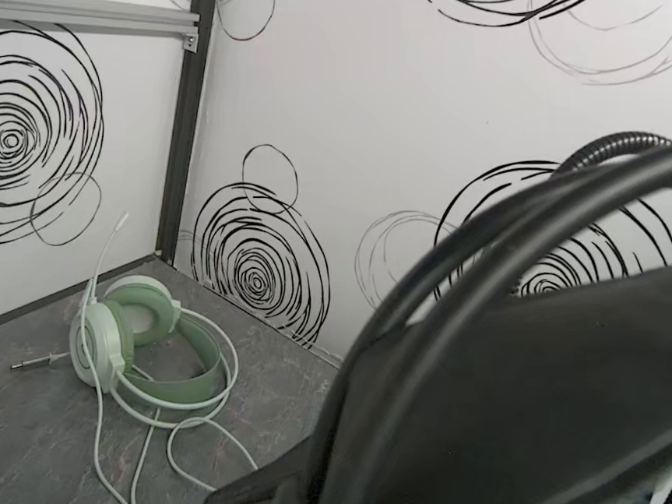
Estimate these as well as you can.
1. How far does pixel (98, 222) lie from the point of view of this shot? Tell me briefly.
The z-distance from the camera to pixel (98, 222) is 34.9 in.
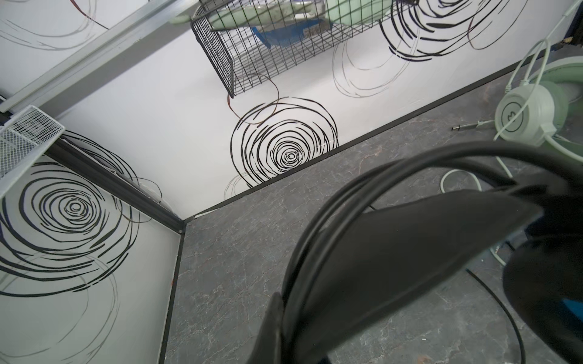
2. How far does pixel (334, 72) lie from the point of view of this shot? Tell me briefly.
The z-distance from the camera to pixel (334, 72) is 19.0 in.
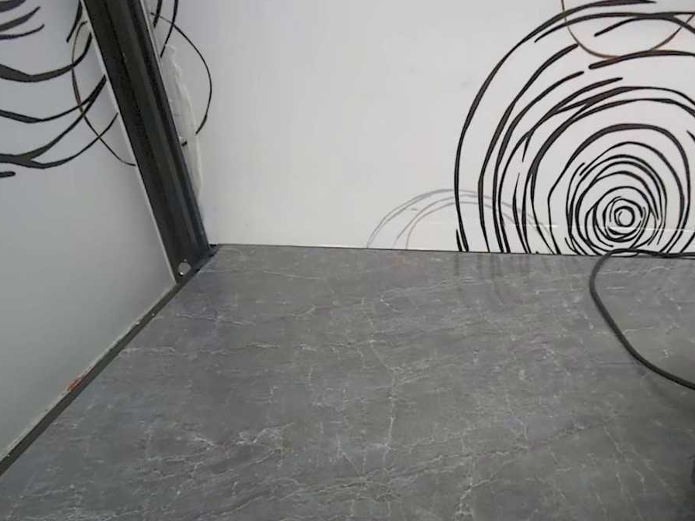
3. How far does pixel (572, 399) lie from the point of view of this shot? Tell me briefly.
The z-distance from the camera to pixel (572, 399) is 11.5 in.
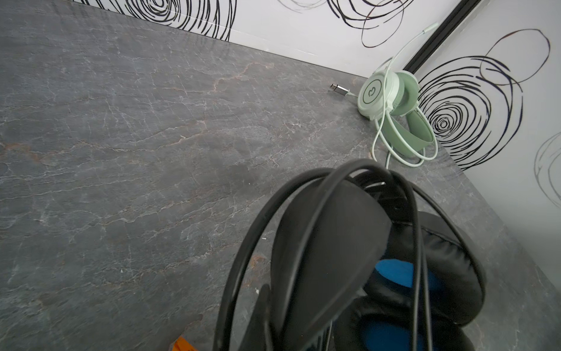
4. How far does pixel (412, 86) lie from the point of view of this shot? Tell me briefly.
The z-distance from the camera to pixel (412, 86) is 19.0 in.
